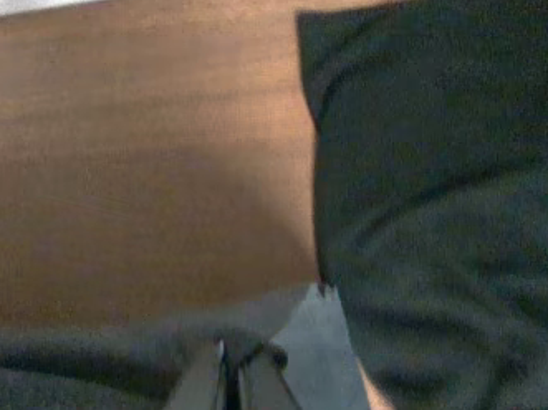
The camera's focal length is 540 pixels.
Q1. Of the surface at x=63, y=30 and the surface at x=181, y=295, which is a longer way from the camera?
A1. surface at x=63, y=30

